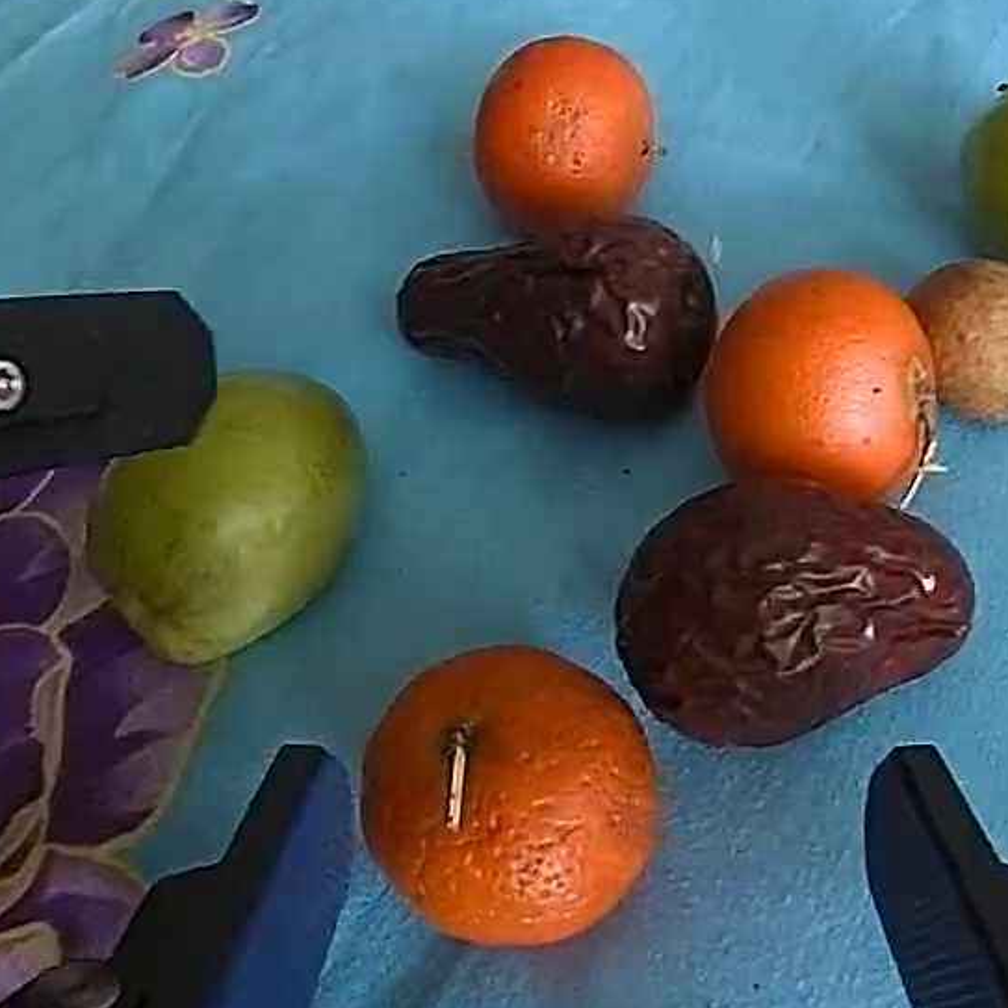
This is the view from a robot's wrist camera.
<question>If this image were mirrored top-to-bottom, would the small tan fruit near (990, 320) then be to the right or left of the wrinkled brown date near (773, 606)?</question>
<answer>Right.</answer>
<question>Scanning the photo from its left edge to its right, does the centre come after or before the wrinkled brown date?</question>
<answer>Before.</answer>
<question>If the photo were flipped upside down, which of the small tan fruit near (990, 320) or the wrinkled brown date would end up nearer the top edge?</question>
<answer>The wrinkled brown date.</answer>
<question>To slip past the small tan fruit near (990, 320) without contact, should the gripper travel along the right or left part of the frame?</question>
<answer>Left.</answer>
